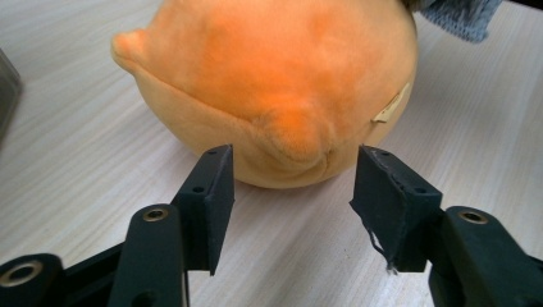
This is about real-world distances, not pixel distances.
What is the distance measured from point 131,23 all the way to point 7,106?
125mm

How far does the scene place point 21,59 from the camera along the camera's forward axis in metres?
0.226

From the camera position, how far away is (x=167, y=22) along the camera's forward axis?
12.4 cm

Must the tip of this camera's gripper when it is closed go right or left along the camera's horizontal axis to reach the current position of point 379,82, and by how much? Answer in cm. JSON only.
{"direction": "right", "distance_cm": 3.9}

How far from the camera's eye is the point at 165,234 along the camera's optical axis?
6.0 centimetres

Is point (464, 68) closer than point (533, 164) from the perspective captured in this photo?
No

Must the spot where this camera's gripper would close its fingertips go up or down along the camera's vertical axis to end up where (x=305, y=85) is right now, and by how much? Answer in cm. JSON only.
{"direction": "up", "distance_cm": 3.6}

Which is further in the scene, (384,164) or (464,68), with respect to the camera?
(464,68)

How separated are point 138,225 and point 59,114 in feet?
0.594

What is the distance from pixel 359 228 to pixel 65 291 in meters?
0.132

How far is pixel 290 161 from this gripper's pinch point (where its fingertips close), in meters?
0.005

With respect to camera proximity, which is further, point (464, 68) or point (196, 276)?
point (464, 68)

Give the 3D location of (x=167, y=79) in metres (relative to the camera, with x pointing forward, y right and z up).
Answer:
(0.127, -0.048, 0.034)

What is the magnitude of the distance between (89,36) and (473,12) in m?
0.284

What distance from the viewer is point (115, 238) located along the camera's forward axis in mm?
145

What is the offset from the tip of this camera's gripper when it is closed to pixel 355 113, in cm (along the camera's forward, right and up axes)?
(0.9, 2.7, 2.5)

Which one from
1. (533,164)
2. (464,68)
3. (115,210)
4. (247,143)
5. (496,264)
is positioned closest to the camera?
(496,264)

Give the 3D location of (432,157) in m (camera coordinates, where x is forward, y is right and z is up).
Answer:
(0.179, 0.104, -0.003)

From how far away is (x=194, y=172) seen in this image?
0.083m

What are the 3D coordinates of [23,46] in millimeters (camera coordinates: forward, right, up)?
(235, -211, 91)

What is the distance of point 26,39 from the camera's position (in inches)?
9.52

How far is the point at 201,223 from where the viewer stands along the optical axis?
0.238 feet

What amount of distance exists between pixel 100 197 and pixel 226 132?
0.308 ft

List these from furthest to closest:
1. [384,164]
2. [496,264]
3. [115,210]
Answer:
1. [115,210]
2. [384,164]
3. [496,264]

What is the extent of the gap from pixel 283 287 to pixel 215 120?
0.281 ft

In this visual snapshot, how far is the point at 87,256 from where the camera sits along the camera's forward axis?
0.140m

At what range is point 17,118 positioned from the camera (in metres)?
0.190
